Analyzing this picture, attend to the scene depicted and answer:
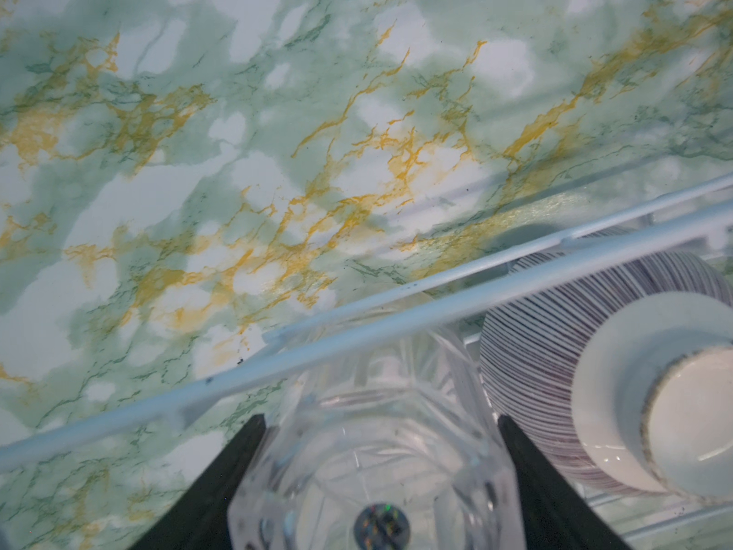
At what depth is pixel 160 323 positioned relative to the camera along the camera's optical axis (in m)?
0.19

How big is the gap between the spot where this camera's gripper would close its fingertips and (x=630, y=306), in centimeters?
9.4

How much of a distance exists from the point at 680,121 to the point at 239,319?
0.27 meters

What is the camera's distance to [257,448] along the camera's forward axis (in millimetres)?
84

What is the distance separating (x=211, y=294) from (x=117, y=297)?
54 millimetres

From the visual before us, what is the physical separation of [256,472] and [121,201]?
0.17 metres

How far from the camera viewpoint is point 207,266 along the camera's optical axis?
0.591 ft

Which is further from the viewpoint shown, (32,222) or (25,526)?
(25,526)

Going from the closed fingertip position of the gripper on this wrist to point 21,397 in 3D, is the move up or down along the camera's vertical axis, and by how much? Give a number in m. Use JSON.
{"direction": "down", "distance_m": 0.022}

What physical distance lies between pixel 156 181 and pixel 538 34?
21.9cm

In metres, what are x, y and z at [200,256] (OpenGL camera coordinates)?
(-0.094, 0.011, -0.179)

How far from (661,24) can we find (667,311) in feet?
0.50

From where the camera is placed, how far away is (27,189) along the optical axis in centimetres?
17.7

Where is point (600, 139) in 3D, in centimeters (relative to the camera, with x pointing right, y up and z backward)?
(12.7, 6.9, -15.8)

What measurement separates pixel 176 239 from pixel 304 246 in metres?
0.07

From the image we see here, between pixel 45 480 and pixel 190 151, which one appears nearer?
pixel 190 151

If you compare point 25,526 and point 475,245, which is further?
point 25,526

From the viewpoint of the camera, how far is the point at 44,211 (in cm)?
17.9

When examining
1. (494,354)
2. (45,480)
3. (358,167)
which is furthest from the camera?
(45,480)

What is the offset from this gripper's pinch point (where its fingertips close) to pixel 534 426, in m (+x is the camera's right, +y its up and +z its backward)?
(0.066, -0.014, -0.032)

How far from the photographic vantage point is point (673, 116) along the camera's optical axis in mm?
154

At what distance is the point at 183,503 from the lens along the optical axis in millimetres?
66

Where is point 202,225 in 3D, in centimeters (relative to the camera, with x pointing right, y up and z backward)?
(-9.1, 2.7, -17.6)

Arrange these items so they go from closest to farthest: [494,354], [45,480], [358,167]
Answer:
[494,354]
[358,167]
[45,480]

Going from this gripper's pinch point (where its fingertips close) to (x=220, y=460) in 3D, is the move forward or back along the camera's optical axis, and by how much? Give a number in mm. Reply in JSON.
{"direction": "back", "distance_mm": 20}

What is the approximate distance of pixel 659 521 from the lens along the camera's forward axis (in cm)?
19.6

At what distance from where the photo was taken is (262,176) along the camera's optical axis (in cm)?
17.0
